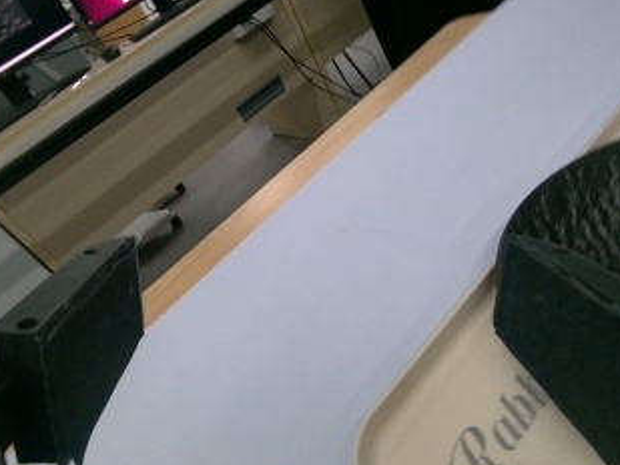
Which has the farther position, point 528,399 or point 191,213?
point 191,213

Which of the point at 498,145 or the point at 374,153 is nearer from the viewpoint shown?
the point at 498,145

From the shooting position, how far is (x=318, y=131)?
1.789 m

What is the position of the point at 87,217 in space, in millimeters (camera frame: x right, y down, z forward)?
(-656, -45, 1227)

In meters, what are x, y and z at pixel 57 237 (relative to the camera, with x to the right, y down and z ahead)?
(-0.728, 0.014, 1.191)

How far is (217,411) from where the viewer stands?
0.906ft

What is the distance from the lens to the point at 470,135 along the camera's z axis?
1.268ft

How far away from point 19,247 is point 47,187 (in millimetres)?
182

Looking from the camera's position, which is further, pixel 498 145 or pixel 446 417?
pixel 498 145

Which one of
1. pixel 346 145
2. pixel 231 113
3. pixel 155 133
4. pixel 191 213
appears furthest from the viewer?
pixel 191 213

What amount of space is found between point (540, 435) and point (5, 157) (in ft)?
4.035

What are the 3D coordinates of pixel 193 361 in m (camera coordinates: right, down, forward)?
(-0.087, 0.097, 0.319)

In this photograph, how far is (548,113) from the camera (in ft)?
1.191

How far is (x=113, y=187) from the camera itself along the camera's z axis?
1.249 m

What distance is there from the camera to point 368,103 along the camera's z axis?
0.568 m

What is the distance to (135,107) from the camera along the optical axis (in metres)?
1.221

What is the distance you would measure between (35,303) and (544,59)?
1.579 feet

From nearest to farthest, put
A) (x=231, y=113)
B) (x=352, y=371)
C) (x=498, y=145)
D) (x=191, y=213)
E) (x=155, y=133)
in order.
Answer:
(x=352, y=371) < (x=498, y=145) < (x=155, y=133) < (x=231, y=113) < (x=191, y=213)

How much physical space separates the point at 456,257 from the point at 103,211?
1.197 meters

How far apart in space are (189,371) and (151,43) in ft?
3.586

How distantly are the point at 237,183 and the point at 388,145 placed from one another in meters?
1.502

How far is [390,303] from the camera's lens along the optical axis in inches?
11.23

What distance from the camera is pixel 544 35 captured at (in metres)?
0.464
